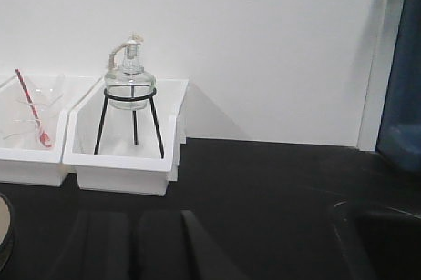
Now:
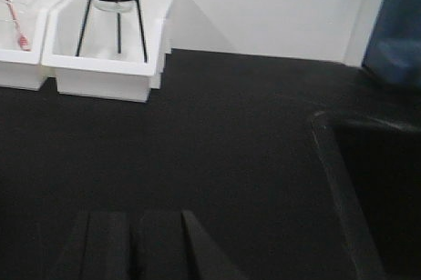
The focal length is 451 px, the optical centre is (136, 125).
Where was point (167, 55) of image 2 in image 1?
[182, 145]
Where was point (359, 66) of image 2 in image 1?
[373, 151]
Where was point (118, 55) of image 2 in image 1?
[135, 146]
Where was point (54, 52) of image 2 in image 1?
[74, 150]
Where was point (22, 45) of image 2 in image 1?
[44, 142]
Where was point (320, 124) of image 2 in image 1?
[339, 214]
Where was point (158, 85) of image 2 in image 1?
[175, 178]
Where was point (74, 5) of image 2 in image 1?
[92, 103]
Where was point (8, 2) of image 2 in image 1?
[31, 103]
